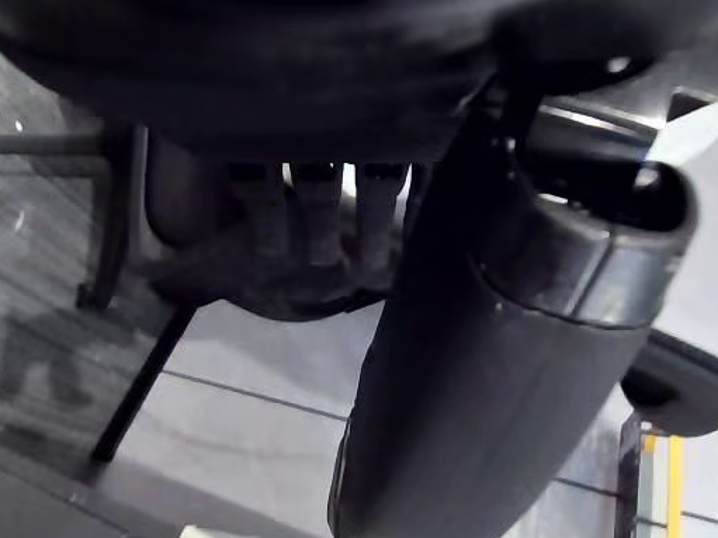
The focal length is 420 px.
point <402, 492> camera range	6.4cm
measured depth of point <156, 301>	109.1cm
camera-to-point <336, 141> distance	7.1cm
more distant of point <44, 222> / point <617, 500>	Point <44, 222>
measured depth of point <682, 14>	4.3cm
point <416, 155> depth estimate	7.8cm
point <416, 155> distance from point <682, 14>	4.2cm
